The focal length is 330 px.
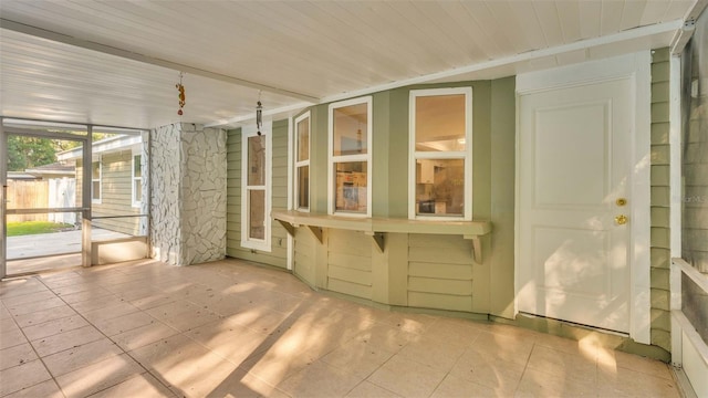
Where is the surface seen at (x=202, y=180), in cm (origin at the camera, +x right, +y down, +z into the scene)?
(-268, -32, 585)

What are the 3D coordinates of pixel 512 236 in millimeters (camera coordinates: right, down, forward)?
(1502, 351, 3117)

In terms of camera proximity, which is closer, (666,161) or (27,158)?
(666,161)

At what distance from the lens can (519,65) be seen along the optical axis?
284cm

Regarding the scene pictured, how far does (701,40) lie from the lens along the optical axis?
198cm

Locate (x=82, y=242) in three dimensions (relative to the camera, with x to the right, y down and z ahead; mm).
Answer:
(-4528, 729, 5492)

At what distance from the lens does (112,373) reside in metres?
2.33

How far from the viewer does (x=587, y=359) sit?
251 centimetres

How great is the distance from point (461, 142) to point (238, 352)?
9.15ft

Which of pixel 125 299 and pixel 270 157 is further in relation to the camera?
pixel 270 157

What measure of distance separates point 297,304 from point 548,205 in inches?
108

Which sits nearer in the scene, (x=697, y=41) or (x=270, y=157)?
(x=697, y=41)

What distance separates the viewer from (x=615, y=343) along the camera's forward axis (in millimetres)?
2668

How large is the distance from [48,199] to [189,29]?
4.86 m

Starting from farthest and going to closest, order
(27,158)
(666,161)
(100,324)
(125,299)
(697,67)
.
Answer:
(27,158) → (125,299) → (100,324) → (666,161) → (697,67)

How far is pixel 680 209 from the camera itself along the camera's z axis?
236 cm

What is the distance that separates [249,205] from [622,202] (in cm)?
513

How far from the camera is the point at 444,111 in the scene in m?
3.41

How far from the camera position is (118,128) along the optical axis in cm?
588

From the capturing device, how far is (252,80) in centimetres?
341

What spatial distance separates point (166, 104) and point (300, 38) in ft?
9.28

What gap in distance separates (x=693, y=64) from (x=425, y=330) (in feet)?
8.97

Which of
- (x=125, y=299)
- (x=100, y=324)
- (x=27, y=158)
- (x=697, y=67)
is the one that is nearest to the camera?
(x=697, y=67)
